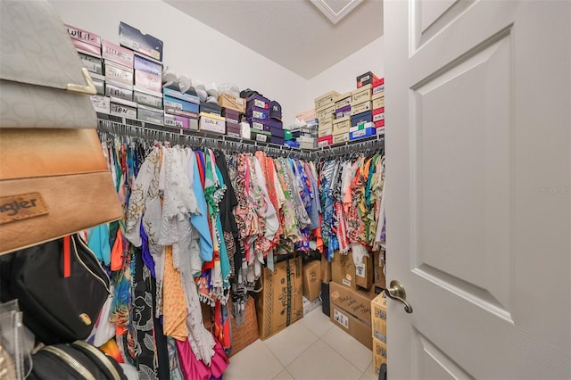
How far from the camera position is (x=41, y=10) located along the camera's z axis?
0.33m

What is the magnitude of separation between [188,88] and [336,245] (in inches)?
69.8

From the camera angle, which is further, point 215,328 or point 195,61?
point 195,61

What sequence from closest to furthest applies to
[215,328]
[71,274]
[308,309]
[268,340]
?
1. [71,274]
2. [215,328]
3. [268,340]
4. [308,309]

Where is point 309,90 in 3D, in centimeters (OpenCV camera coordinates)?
(32, -133, 254)

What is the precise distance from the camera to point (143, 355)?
1.08 meters

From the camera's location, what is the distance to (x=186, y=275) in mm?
1151

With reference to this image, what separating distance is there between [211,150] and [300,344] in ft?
5.68

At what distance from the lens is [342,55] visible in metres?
2.11

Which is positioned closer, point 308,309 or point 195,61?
point 195,61

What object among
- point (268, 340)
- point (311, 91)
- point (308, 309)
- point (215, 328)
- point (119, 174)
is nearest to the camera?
point (119, 174)

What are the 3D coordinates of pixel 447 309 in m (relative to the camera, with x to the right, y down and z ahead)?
(0.45, 0.33, 0.53)

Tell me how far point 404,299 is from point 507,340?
0.26 metres

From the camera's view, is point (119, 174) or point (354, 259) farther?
point (354, 259)

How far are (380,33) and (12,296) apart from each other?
265 centimetres

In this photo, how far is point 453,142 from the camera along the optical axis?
0.50m

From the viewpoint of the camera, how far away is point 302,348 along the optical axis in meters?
1.56

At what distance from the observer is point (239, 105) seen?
164cm

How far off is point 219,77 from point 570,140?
2.11m

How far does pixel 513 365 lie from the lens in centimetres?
40

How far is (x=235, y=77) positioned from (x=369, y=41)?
55.4 inches

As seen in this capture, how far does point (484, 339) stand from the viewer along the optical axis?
448 mm

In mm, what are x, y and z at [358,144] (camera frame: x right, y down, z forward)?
(686, -433, 1788)
